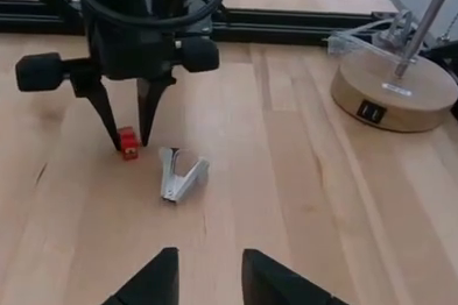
Lateral shift needed to align the end effector with the silver V-shaped staple remover, in inches? Just the number. Count right as positive.
Answer:
-0.4
Distance the end effector must still advance to draw even with the silver V-shaped staple remover, in inches? Just the number.
Answer:
9.8
